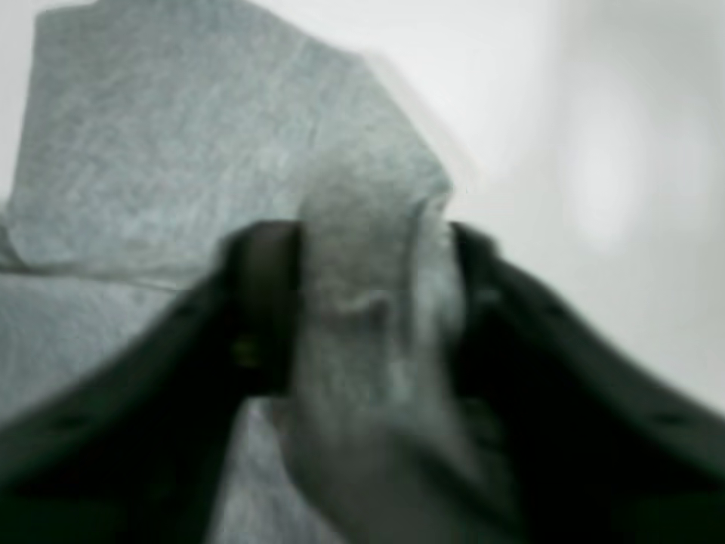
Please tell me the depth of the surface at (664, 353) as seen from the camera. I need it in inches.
3.6 in
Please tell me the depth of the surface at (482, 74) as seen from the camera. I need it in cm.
12.1 cm
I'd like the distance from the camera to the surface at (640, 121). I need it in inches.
4.0 in
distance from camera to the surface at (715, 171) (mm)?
94 mm
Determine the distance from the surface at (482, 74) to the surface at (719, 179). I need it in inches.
2.6 in
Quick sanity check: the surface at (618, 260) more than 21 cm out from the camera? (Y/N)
N
